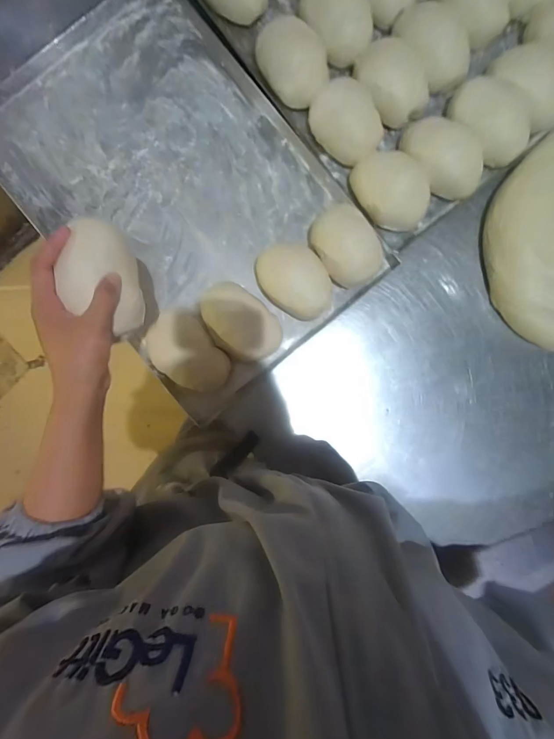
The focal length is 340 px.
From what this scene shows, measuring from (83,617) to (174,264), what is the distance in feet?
1.536

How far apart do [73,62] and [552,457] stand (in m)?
1.000

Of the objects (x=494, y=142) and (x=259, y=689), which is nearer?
(x=259, y=689)

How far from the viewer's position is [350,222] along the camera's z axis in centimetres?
47.8

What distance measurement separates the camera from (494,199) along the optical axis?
541 millimetres

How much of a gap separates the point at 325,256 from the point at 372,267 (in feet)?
0.242

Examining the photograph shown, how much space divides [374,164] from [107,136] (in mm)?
424

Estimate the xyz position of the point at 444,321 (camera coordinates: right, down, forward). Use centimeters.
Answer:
(26.9, -7.7, 54.8)

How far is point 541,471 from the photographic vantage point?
55.4cm

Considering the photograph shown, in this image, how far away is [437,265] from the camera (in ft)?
1.816

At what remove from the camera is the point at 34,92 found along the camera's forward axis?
1.799ft

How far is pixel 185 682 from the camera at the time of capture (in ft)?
0.499

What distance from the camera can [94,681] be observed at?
159mm

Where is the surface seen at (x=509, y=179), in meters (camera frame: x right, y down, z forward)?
(0.370, -0.301, 0.542)

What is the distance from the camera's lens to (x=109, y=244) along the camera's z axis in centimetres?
32.2

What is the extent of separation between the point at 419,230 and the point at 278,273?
0.247 m

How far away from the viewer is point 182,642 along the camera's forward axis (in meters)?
0.168

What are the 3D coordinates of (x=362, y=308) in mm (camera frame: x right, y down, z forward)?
(136, -97, 543)

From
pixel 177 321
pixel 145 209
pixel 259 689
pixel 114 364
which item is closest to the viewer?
pixel 259 689

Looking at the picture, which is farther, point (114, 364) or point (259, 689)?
point (114, 364)

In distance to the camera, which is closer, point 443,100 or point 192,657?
point 192,657

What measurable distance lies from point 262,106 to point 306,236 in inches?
8.87

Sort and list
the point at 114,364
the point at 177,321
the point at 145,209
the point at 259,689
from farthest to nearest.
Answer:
the point at 114,364 → the point at 145,209 → the point at 177,321 → the point at 259,689
